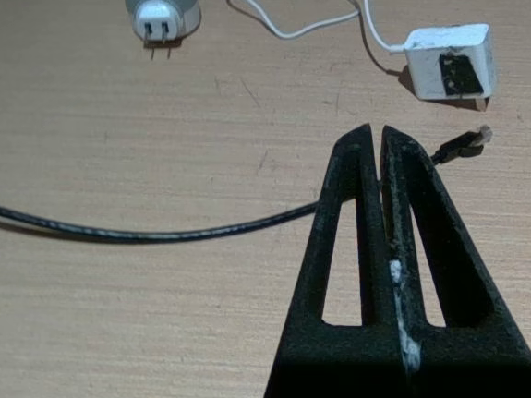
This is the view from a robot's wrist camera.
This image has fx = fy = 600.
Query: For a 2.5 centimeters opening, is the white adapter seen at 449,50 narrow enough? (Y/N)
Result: N.
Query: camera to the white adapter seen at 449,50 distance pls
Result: Approximately 41.7 centimeters.
